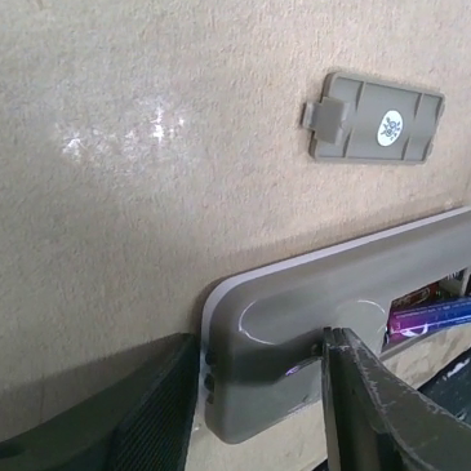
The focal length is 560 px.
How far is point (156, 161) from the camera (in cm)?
12.2
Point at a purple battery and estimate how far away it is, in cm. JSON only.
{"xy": [413, 321], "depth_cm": 18.8}
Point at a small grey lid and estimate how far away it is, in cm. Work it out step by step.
Pixel: (372, 119)
Endpoints: (365, 162), (377, 80)
Span in the image = √((377 − 365)² + (162 − 80)²) = 83 px
Physical span ≈ 2.4 cm
Distance = focal length × physical span / span in the image = 560 × 2.4 / 83 = 16.2 cm
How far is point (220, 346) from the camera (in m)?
0.141
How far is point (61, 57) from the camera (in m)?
0.100
